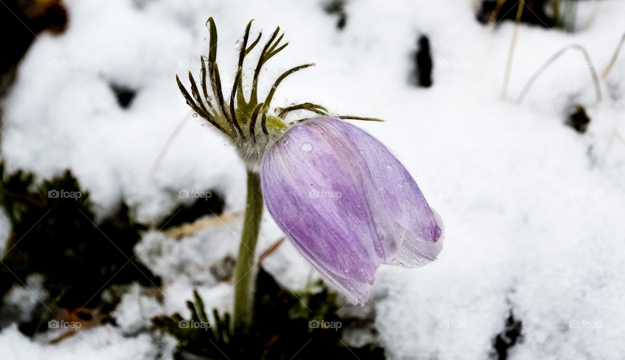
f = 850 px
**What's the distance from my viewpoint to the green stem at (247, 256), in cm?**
20.3

